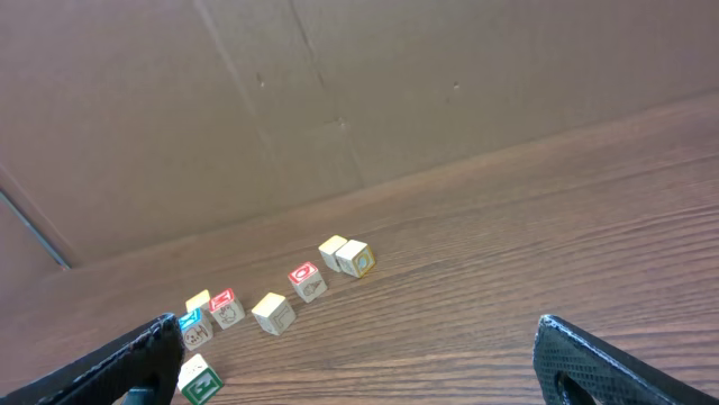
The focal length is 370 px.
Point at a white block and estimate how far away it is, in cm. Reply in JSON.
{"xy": [273, 313], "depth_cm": 38.8}
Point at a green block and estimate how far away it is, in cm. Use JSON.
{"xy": [203, 387], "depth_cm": 35.0}
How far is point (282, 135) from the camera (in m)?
0.64
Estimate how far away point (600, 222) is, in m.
0.36
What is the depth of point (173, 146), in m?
0.70
